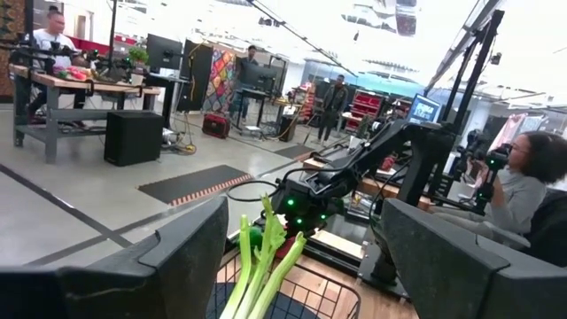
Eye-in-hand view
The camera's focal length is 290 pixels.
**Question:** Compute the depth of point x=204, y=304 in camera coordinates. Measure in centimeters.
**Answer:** 8.3 centimeters

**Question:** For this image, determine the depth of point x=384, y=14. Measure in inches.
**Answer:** 193.0 inches

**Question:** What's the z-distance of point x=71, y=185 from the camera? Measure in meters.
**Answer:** 2.644 meters

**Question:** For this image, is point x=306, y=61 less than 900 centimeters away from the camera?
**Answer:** Yes

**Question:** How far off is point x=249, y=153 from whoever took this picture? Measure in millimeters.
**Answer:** 5003 millimeters

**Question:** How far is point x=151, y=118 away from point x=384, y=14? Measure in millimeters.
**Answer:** 4144 millimeters

